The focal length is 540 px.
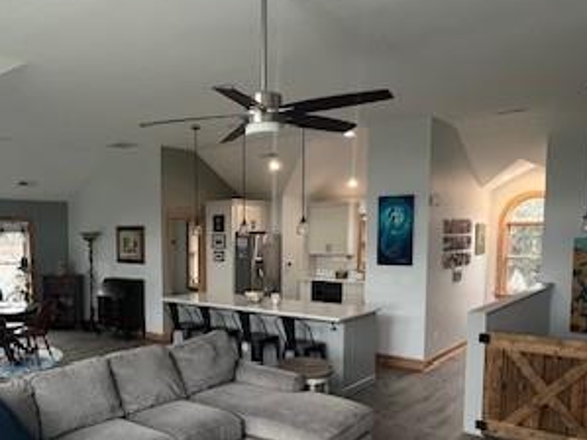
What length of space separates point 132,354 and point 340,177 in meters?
6.32

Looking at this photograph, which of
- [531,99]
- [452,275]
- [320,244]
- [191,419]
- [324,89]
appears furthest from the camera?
[320,244]

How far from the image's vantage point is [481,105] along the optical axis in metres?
6.30

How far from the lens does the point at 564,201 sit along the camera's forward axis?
7.51m

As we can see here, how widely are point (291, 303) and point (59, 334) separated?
16.3 ft

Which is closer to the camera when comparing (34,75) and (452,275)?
(34,75)

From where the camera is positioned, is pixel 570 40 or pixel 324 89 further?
pixel 324 89

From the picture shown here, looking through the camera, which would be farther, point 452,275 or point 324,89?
point 452,275

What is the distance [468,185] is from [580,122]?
1386mm

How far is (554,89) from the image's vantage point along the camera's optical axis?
5.79 metres

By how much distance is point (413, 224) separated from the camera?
6824mm

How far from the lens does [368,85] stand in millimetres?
5179

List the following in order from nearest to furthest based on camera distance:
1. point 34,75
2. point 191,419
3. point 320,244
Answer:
point 191,419, point 34,75, point 320,244

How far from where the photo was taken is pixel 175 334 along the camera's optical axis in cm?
685

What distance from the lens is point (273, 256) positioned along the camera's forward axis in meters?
9.39

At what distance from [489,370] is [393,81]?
2585 millimetres

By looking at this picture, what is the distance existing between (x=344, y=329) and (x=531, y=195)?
6019 millimetres

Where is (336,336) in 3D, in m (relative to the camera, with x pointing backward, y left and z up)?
(-5.62, -0.41, -1.23)

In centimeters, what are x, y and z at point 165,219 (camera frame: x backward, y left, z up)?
(-841, 207, 0)

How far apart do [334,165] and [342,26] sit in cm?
541

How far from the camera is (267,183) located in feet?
32.2

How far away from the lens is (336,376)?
18.1ft

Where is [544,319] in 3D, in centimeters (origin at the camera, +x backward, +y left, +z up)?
(-722, -297, -127)
